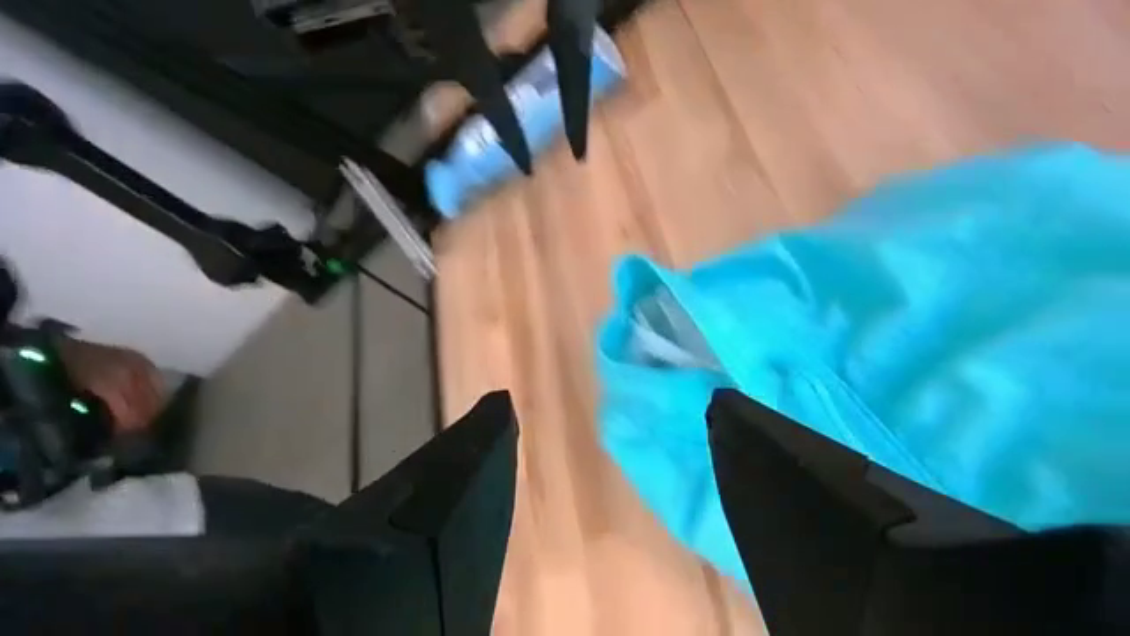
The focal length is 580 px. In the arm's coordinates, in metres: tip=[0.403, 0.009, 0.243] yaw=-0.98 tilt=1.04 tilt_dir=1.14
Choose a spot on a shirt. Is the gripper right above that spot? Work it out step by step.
Shirt: at (956, 302)
Where the gripper would land: (926, 531)
Gap right in the picture ≈ 0.045 m
Gap up in the picture ≈ 0.092 m
Picture right, in the arm's axes = (cos(yaw), sin(yaw)) = (cos(-0.98), sin(-0.98)) = (0.557, -0.830)
Picture up, in the arm's axes = (-sin(yaw), cos(yaw)) = (0.830, 0.557)
Move = gap right · picture right + gap up · picture up = 0.045 · (0.557, -0.830) + 0.092 · (0.830, 0.557) = (0.101, 0.014) m
Goal = tip + move = (0.403, 0.009) + (0.101, 0.014) = (0.504, 0.023) m
Length of the move = √(0.101² + 0.014²) = 0.102 m
Lined up (within 0.02 m)? 0.102 ≥ 0.02, so no
